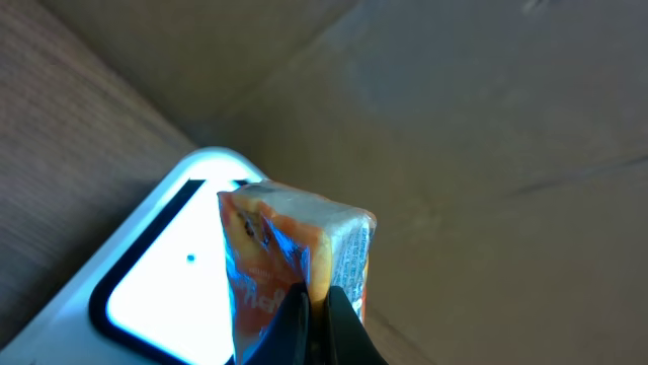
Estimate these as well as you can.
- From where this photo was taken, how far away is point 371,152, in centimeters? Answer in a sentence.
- Point 371,152 sits 21.2 cm from the camera.
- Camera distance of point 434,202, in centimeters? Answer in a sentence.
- The estimated depth of point 434,202 from the camera is 22.2 cm.
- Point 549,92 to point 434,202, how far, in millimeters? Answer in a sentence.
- Between point 549,92 and point 434,202, the distance is 93 mm.
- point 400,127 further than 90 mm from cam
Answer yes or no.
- Yes.
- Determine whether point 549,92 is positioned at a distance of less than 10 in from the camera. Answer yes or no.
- Yes.
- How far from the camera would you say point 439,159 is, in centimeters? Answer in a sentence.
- Point 439,159 has a depth from the camera of 19.9 cm.
